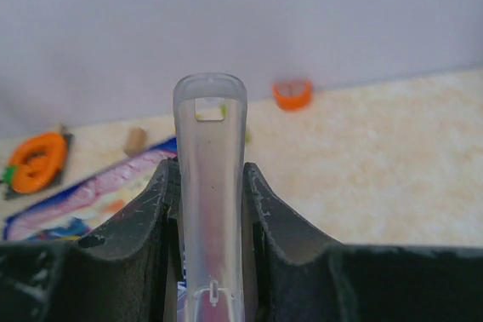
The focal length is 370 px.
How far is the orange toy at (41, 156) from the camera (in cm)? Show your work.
Actual size ≈ 13.5 cm
Endpoints: (15, 191), (59, 133)
Size in the image = √((59 - 15)² + (191 - 133)²) = 73 px
Depth = focal length × actual size / size in the image = 370 × 13.5 / 73 = 68.4 cm
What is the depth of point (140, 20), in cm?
57.4
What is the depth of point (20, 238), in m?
0.44
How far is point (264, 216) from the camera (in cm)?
9.0
